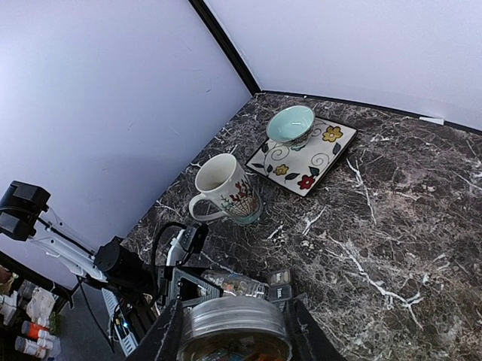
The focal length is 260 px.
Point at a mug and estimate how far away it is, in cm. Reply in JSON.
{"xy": [233, 197], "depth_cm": 47.5}
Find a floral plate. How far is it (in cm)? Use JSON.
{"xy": [297, 169], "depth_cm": 55.8}
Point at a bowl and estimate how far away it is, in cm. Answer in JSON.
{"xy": [290, 128], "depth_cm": 60.1}
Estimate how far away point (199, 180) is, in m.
0.50
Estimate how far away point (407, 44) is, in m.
0.38
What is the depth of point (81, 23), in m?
0.53
